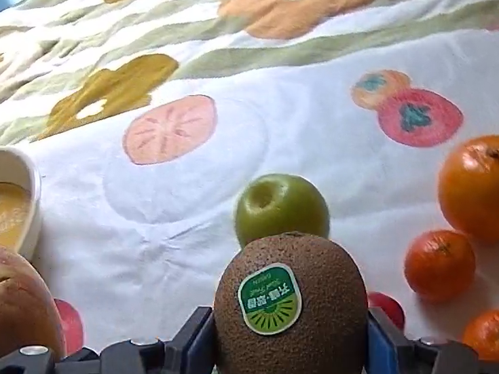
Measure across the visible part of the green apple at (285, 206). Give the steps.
Physical size ≈ 4.9 cm
Edge pixels: (234, 213), (326, 202)
Size in pixels = √((326 - 234)² + (213 - 202)²) = 93 px
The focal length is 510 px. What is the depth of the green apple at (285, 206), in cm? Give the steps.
Depth = focal length · physical size / size in pixels = 510 · 4.9 / 93 = 26.9 cm
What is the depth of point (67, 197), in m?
0.374
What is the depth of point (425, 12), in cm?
76.0
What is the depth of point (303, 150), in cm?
35.1
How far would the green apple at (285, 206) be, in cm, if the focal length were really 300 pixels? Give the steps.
Depth = focal length · physical size / size in pixels = 300 · 4.9 / 93 = 15.8 cm
